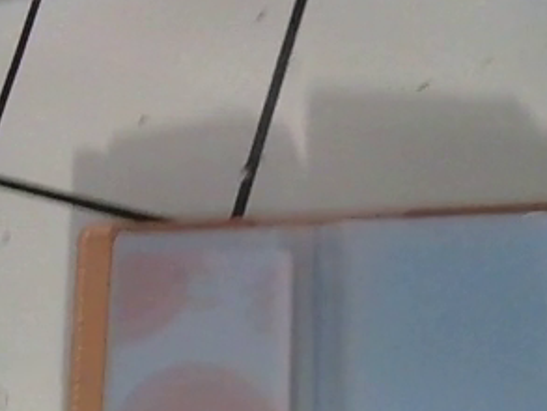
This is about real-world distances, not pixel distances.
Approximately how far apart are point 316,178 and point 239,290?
40 mm

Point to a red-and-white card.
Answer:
[204, 410]

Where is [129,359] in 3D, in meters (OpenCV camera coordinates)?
(-0.043, 0.046, 0.215)

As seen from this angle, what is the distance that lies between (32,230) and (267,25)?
0.336 feet

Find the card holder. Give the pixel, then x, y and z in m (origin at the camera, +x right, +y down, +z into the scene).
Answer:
(363, 402), at (0.023, 0.051, 0.191)

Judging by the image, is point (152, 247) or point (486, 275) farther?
point (152, 247)

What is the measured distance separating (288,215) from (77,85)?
0.298ft

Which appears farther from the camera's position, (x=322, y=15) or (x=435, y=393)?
(x=322, y=15)

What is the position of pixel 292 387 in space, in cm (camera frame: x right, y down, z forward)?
(0.5, 4.9, 19.7)

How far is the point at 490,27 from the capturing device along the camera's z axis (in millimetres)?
214

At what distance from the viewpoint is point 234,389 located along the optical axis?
0.202m

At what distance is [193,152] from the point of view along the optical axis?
23.3 centimetres

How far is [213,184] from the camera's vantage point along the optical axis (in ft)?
0.749

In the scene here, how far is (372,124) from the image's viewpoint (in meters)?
0.218

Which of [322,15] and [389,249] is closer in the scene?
[389,249]

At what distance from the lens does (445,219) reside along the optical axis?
20.2 centimetres

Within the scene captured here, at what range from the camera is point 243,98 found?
0.762ft

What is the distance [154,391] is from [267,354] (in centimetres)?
3.6

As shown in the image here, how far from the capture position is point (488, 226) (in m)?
0.197
